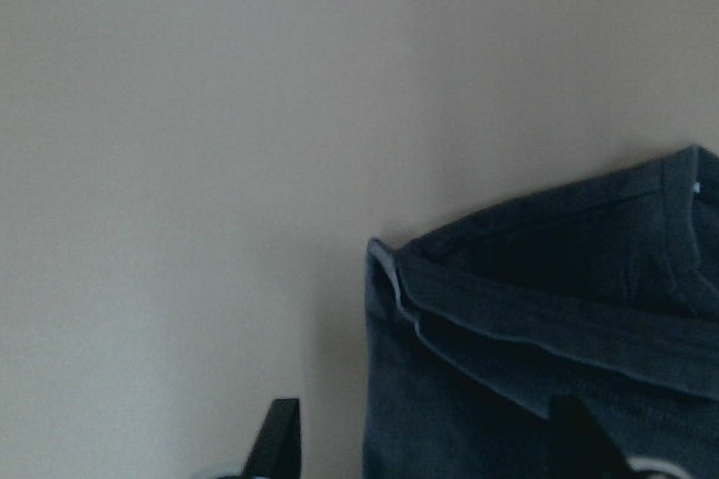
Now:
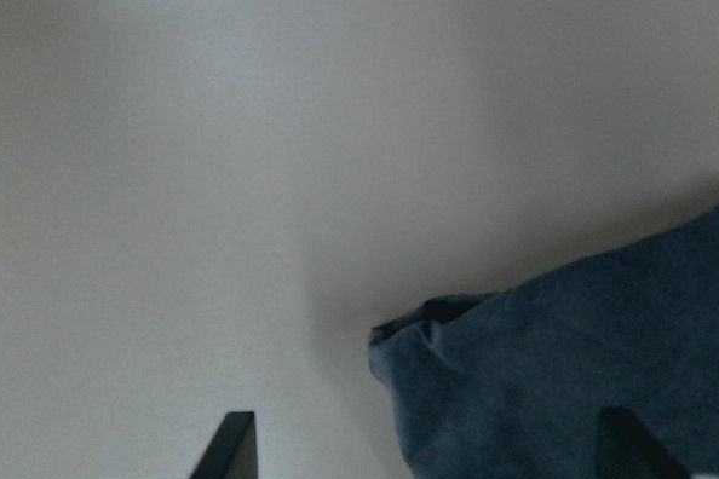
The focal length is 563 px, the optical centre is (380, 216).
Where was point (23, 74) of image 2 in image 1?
out of view
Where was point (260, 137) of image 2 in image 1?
out of view
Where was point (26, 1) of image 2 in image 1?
out of view
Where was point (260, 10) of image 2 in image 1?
out of view
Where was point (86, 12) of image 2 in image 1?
out of view
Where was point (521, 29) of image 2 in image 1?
out of view
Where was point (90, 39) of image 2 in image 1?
out of view
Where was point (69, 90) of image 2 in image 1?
out of view
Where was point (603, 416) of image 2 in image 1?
on the gripper
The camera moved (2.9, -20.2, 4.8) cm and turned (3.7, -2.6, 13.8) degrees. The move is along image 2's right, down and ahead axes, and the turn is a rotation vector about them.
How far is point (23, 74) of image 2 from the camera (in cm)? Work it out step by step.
Same point in image 1: out of view, so can't triangulate
Estimated depth ~ 27.5 cm
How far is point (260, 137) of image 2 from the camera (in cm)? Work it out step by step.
Same point in image 1: out of view, so can't triangulate
Estimated depth ~ 26.2 cm
